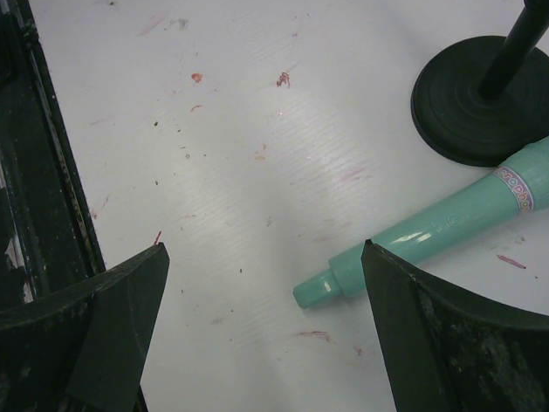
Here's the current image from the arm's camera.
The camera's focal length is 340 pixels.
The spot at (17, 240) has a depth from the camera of 35.5 centimetres.
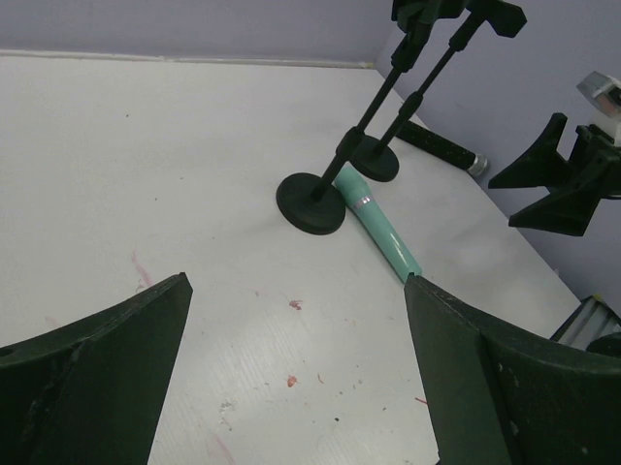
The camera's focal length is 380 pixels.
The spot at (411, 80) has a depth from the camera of 92.6 centimetres.
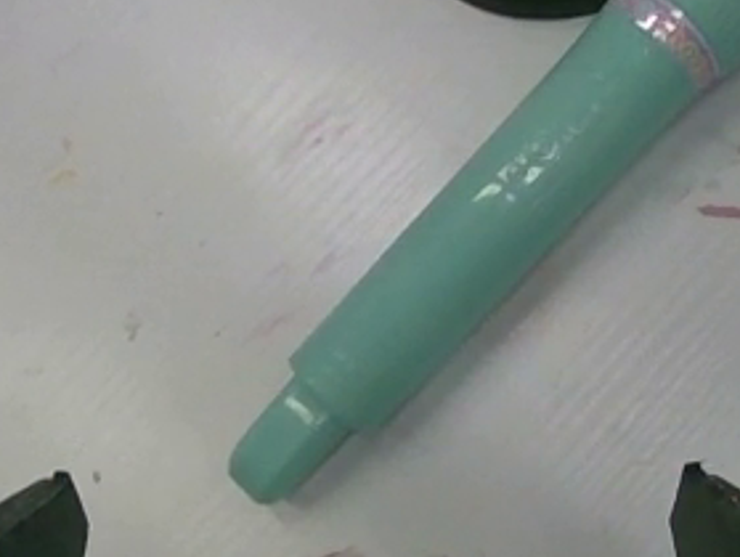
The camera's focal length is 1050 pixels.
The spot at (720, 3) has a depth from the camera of 27.3 centimetres.
